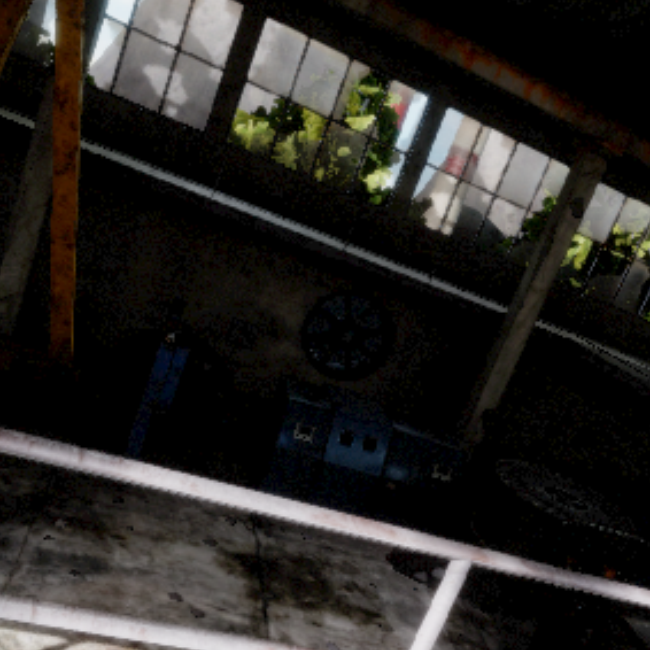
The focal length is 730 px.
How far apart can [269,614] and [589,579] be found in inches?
335

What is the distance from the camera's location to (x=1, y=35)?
11.1 meters

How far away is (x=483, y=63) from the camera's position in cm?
1337

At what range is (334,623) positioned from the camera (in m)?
9.30

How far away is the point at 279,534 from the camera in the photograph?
11202mm

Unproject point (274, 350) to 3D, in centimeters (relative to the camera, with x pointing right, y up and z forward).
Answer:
(-105, -66, 1723)

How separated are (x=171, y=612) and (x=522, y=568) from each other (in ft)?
26.7

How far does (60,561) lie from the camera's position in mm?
8797

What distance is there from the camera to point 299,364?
17382mm

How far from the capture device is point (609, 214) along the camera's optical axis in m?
23.7

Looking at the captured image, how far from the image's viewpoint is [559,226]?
14269 mm

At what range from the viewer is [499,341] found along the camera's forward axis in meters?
14.9

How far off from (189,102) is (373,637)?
72.0 metres

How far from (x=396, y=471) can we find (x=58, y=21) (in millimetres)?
8133

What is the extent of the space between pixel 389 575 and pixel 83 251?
943 centimetres

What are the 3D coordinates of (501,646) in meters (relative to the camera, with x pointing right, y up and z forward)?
(2.61, -4.73, 10.06)

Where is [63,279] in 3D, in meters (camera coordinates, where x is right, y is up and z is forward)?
(-4.05, 0.64, 12.55)
